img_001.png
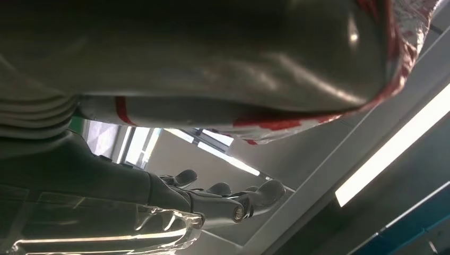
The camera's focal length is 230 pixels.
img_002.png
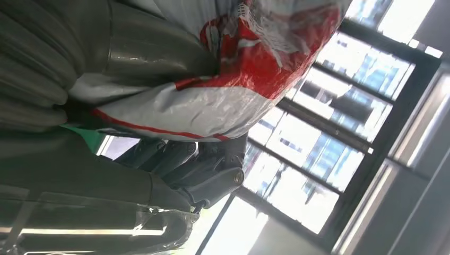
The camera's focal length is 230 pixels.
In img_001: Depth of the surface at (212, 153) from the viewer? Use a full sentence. The estimated depth of the surface at (212, 153) from the camera is 11.2 feet.
